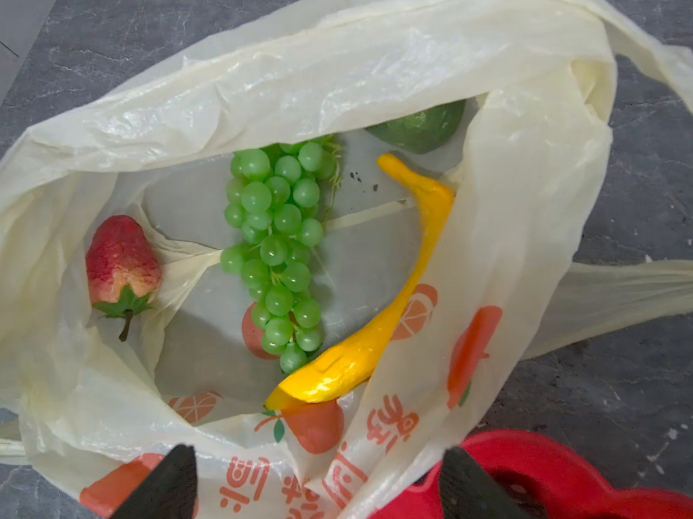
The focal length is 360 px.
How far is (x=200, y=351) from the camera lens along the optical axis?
0.270 m

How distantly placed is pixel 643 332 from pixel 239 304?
0.268 meters

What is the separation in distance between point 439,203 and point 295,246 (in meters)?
0.101

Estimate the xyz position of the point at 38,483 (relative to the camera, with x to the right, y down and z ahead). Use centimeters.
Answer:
(-23.5, 16.0, 26.0)

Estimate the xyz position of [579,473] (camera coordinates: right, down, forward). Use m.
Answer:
(0.111, 0.096, 0.183)

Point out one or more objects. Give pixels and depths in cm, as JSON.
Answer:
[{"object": "red plate", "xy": [608, 491], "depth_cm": 17.9}]

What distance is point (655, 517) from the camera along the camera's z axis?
0.180 meters

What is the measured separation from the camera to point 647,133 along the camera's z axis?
0.869 ft

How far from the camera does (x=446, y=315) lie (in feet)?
0.576

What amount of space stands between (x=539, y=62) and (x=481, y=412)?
13.7 centimetres

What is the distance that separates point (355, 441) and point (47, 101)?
0.420 m

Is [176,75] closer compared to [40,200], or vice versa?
[176,75]

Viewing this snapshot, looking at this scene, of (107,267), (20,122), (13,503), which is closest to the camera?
(107,267)

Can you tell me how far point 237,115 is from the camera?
0.149 metres

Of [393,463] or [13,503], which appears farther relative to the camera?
[13,503]

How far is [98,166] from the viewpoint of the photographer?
157 mm

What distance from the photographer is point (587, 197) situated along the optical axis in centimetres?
17.0

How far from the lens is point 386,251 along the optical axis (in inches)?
10.64
